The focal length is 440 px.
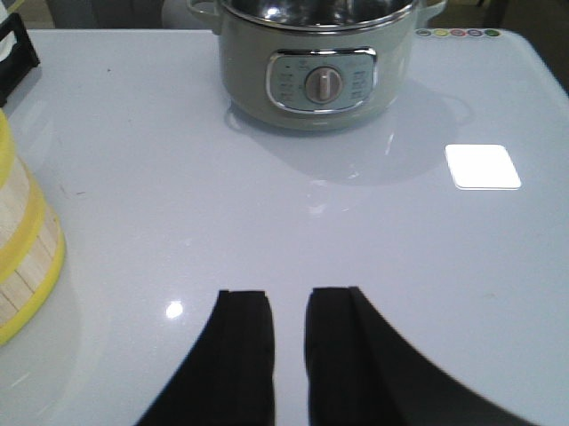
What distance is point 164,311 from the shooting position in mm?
383

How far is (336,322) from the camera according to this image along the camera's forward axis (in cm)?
10.1

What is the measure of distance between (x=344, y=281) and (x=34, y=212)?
278mm

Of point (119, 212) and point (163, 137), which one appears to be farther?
point (163, 137)

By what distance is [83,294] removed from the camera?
0.40 metres

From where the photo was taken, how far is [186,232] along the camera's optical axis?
444mm

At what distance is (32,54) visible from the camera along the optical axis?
65.7 cm

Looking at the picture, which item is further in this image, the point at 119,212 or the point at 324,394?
the point at 119,212

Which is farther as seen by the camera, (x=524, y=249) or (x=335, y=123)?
(x=335, y=123)

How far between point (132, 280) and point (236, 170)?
0.565ft

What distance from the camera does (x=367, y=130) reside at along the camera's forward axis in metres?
0.56

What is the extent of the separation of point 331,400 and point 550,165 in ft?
1.75

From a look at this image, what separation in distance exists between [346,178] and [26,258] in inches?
12.68

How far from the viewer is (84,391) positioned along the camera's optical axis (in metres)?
0.34

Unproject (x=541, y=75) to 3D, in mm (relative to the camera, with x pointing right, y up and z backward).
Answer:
(383, 187, -649)

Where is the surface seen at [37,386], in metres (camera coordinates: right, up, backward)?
(-0.187, -0.141, -0.339)

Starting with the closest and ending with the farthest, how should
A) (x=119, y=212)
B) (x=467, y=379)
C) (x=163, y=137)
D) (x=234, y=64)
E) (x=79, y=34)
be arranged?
1. (x=467, y=379)
2. (x=119, y=212)
3. (x=234, y=64)
4. (x=163, y=137)
5. (x=79, y=34)

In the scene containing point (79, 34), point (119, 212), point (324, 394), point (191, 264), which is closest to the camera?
point (324, 394)

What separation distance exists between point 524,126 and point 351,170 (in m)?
0.24

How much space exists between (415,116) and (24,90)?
547 millimetres

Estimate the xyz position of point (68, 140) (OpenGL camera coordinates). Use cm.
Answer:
(-26.5, 7.7, -54.9)

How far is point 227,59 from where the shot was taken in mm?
524

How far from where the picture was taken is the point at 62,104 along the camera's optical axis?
0.60m
